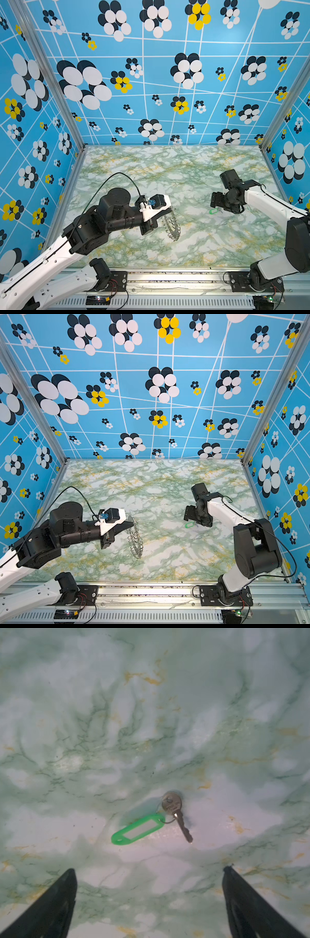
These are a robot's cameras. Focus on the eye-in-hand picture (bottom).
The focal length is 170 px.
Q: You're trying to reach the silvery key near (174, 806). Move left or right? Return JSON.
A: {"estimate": "right"}
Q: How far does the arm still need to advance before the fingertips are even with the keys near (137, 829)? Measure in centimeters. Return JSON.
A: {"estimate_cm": 5.2}
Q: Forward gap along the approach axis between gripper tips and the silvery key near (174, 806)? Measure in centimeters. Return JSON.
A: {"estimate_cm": 5.2}
